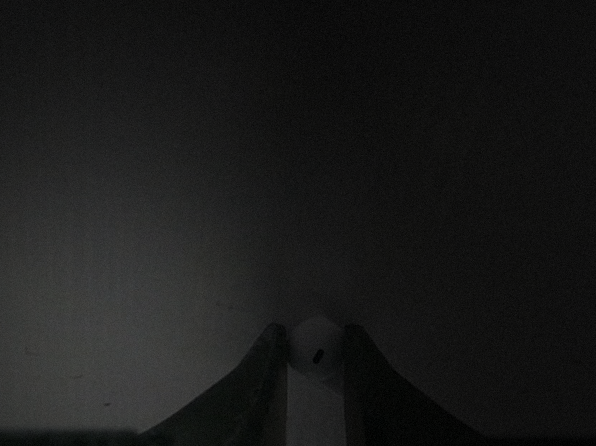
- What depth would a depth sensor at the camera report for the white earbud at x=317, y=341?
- about 14.4 cm
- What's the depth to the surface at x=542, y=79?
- about 12.7 cm
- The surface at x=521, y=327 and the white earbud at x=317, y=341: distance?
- about 5.6 cm
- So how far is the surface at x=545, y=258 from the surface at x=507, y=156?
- about 2.9 cm
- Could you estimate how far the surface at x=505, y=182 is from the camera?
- about 13.5 cm
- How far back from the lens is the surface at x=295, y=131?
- about 13.4 cm
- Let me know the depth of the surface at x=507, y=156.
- about 13.3 cm
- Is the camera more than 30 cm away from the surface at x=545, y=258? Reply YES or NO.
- NO
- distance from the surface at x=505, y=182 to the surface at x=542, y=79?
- about 2.5 cm
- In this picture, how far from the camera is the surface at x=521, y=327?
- about 14.6 cm
